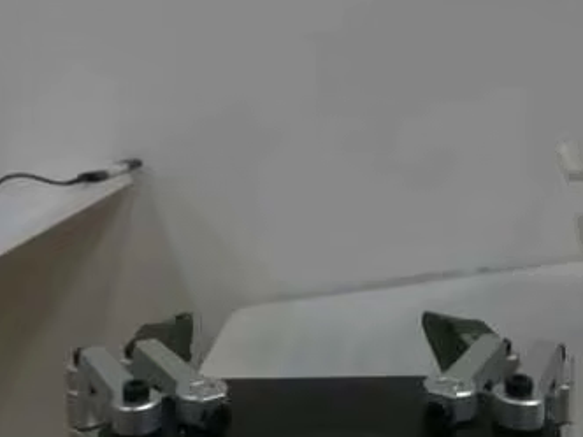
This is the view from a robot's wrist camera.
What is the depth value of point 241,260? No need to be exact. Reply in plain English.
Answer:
Estimated at 77 centimeters.
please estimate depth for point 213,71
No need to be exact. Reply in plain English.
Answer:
Roughly 71 centimeters.
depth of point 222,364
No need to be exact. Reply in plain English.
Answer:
Looks like 64 centimeters.
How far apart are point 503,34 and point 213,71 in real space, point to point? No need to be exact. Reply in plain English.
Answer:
~34 centimeters
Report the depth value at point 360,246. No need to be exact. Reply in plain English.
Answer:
The camera is 74 centimeters from point 360,246.
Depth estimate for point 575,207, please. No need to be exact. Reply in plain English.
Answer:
Somewhere near 68 centimeters.
